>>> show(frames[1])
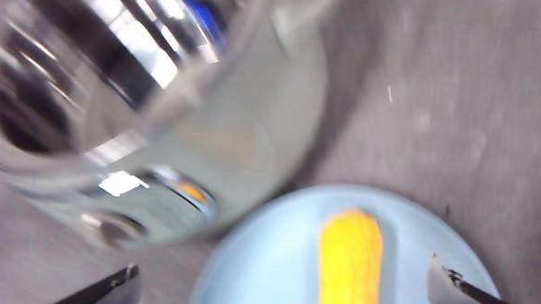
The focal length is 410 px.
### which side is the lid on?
left

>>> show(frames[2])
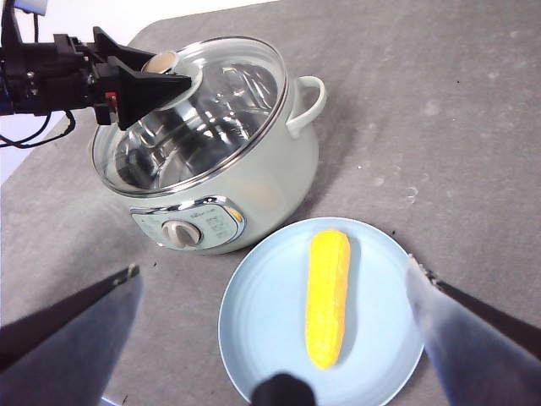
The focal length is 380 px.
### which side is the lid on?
left

